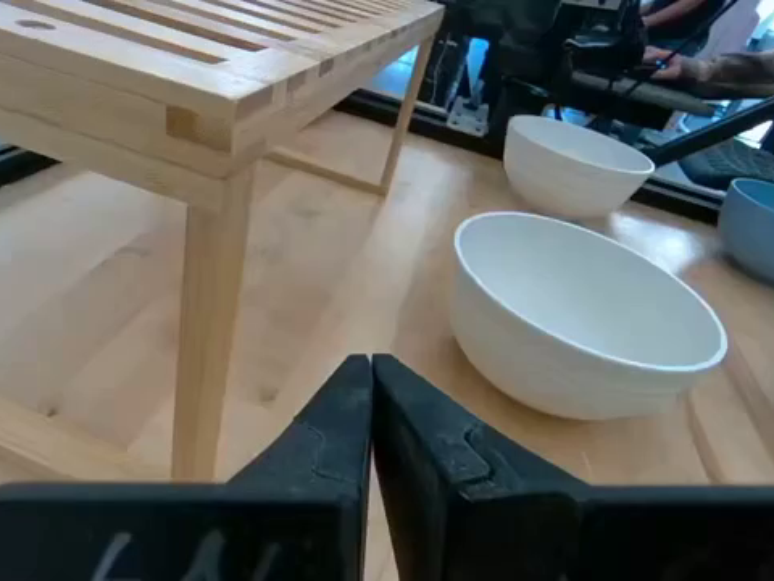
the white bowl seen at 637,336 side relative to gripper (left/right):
right
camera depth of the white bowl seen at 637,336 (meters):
0.304
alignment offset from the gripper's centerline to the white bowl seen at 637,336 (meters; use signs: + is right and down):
[0.172, 0.071]
